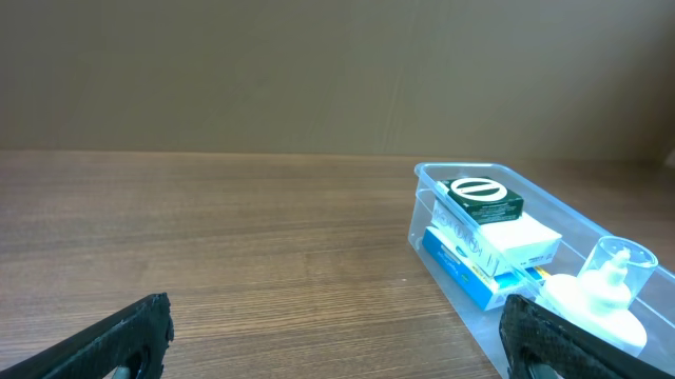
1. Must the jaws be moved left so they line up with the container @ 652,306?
nope
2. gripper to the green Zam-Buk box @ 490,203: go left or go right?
right
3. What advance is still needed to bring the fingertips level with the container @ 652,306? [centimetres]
13.2 cm
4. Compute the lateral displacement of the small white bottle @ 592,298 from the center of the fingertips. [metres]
right by 0.163 m
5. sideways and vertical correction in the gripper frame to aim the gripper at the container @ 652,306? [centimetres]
right by 25.0 cm and down by 13.0 cm
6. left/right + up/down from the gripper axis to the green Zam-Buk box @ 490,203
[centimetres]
right by 15.1 cm and down by 8.9 cm
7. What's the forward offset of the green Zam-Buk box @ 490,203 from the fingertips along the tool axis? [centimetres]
22.8 cm
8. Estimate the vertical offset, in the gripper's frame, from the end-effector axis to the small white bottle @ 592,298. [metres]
down by 0.085 m
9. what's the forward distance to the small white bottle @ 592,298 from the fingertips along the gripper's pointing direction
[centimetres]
9.4 cm
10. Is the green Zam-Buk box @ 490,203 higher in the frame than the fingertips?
yep
